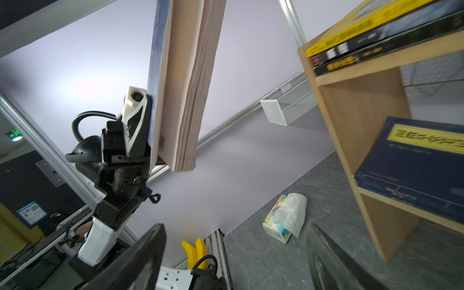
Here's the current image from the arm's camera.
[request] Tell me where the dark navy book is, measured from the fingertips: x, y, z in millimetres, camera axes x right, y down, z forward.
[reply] (286, -7, 166)
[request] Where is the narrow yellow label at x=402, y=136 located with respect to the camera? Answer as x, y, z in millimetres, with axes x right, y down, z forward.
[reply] (305, -6, 295)
